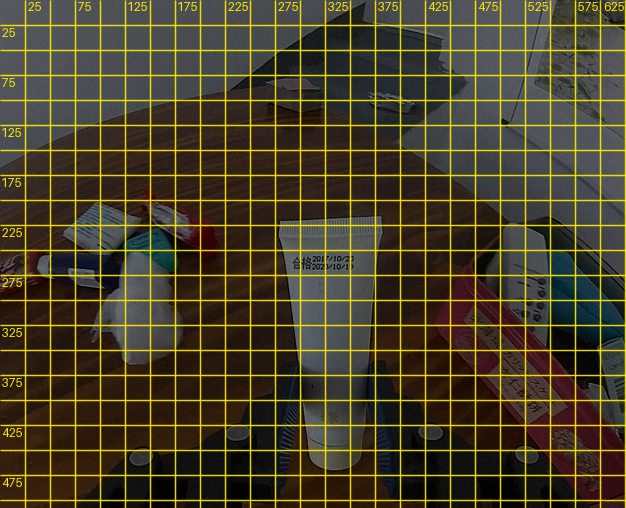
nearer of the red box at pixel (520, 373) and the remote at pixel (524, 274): the red box
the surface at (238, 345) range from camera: 20cm
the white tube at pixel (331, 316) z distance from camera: 10cm
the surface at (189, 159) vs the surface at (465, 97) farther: the surface at (465, 97)
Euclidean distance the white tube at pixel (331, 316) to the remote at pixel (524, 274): 17cm
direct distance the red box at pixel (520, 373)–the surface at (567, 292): 8cm
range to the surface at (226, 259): 26cm
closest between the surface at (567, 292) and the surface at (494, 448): the surface at (494, 448)
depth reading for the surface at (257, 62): 162cm
